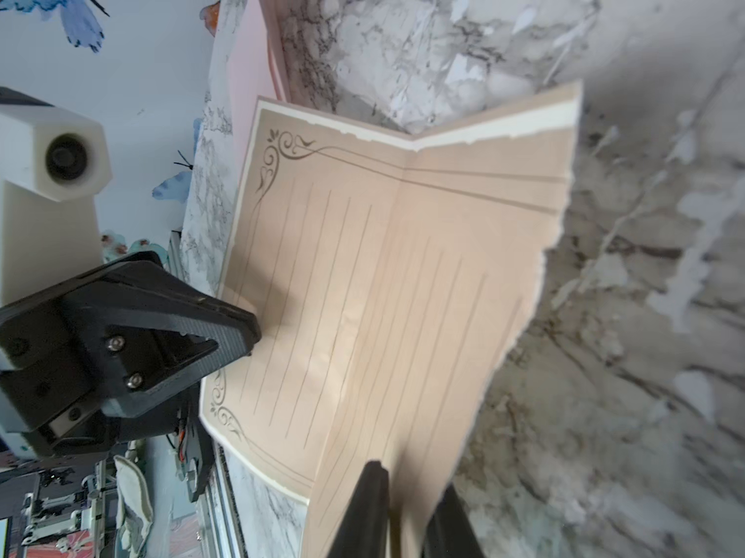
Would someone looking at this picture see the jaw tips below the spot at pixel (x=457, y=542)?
no

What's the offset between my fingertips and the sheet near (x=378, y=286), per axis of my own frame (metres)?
left by 0.007, up by 0.030 and forward by 0.059

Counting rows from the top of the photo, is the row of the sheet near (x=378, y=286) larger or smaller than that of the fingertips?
smaller

